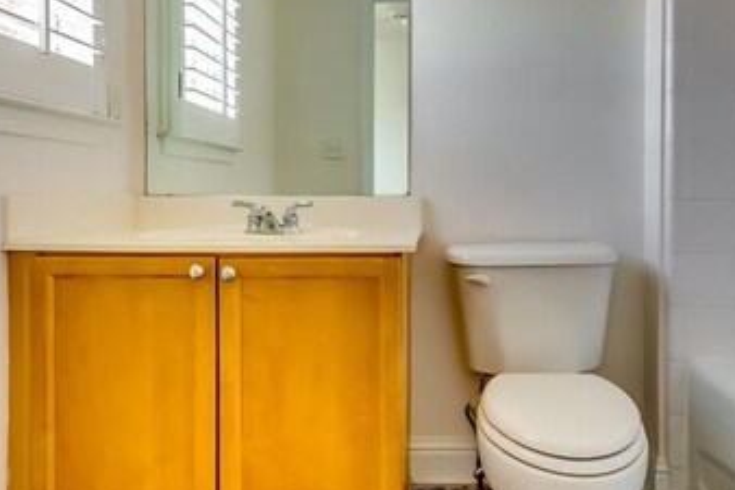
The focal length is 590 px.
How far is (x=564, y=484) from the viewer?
111 cm

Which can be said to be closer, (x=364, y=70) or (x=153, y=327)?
(x=153, y=327)

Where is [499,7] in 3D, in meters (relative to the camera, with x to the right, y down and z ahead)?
(0.41, -0.73, 1.72)

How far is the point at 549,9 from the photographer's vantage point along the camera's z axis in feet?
5.60

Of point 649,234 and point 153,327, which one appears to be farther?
point 649,234

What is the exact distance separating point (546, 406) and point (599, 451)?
161mm

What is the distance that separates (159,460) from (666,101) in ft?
5.19

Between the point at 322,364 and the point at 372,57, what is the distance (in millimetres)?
941

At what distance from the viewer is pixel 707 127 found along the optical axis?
61.1 inches

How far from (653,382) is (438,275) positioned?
71 centimetres

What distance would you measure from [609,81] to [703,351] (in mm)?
838

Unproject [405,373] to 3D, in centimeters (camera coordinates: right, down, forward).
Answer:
(10, 29, 140)

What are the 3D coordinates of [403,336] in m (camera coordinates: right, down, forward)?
(0.09, 0.20, 1.36)

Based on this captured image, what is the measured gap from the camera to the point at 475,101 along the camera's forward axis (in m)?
1.77

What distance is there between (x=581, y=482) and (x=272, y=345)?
701 millimetres

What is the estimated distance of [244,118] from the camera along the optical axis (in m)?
1.86

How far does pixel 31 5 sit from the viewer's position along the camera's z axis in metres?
1.37

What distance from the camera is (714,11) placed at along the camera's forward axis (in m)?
1.52

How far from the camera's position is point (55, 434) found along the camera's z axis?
144cm

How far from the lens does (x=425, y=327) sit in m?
1.86
